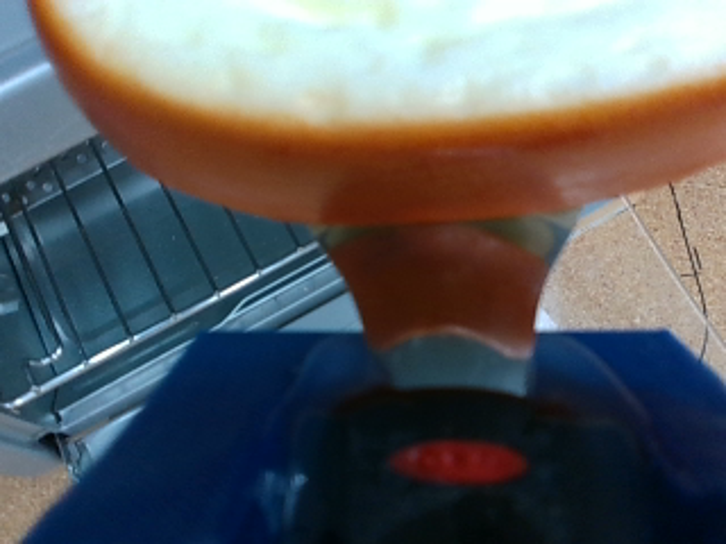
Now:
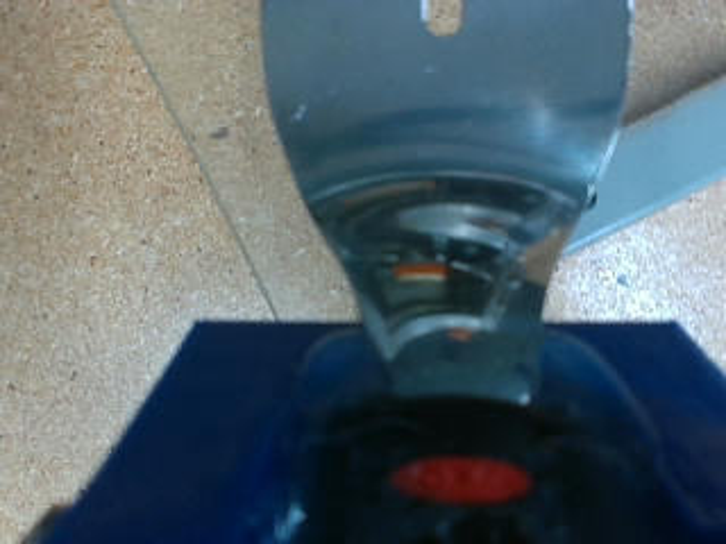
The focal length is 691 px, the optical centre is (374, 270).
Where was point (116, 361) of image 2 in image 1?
out of view
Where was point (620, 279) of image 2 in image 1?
out of view
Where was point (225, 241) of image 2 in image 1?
out of view
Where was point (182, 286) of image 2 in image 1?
out of view
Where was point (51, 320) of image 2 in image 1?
out of view
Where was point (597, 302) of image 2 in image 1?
out of view
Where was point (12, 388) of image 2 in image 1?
out of view
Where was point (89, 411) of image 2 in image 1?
out of view
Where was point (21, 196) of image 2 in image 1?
out of view
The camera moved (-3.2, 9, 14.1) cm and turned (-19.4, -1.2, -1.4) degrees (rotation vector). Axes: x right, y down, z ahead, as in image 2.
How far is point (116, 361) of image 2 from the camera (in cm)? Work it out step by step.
Match in image 1: out of view, so can't triangulate
Depth ~ 25.5 cm
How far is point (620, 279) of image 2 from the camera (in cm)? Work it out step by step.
Match in image 1: out of view, so can't triangulate
Depth ~ 23.8 cm
